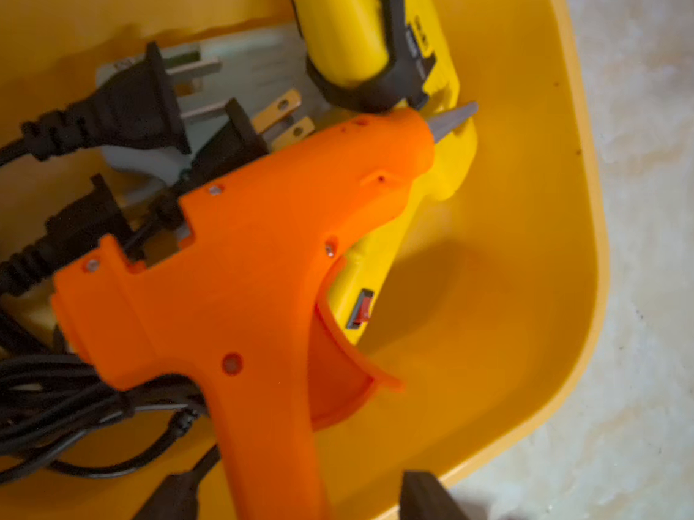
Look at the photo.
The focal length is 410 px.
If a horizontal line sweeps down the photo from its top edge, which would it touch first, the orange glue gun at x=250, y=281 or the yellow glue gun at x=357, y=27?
The yellow glue gun.
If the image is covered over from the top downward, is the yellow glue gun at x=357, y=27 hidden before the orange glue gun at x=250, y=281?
Yes.
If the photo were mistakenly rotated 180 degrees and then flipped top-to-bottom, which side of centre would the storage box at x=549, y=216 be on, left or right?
Left.
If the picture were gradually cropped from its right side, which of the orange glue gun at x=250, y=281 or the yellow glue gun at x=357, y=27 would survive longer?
The orange glue gun.
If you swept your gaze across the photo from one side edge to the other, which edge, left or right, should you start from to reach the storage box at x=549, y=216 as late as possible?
Left.
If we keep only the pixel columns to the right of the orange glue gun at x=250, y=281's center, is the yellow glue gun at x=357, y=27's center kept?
Yes.
